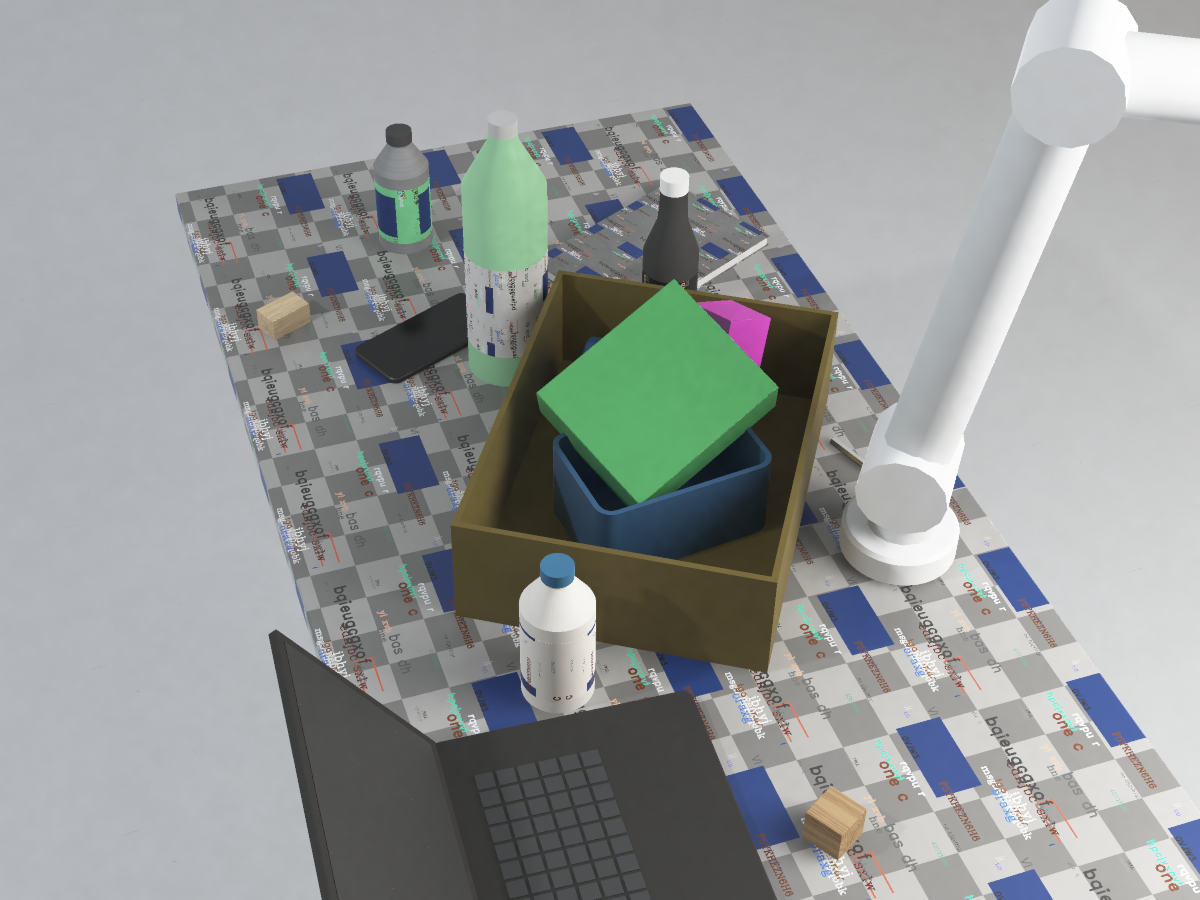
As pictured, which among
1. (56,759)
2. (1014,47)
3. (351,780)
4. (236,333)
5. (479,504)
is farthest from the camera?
(1014,47)

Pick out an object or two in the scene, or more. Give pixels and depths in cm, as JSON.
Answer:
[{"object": "box", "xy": [657, 397], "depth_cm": 178.2}, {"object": "bottle", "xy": [402, 193], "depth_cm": 212.8}]

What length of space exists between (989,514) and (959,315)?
142.3 cm

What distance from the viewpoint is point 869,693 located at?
1.691 meters

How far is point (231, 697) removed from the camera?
2661 mm

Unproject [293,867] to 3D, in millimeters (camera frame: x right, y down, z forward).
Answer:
(-406, 553, 2446)

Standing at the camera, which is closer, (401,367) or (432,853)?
(432,853)

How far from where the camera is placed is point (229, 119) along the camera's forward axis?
3.806m

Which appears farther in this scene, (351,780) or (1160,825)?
(1160,825)

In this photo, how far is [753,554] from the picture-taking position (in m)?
1.818

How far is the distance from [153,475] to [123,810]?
67.3 centimetres

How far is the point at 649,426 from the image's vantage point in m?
1.773

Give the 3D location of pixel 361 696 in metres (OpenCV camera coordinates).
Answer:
(-0.200, 0.207, 1.547)

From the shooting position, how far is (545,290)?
6.421 feet

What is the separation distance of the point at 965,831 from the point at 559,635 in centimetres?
38.6

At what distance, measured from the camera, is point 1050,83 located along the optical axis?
1409mm

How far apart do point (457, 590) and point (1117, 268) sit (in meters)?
2.105

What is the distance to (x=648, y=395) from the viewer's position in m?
1.783
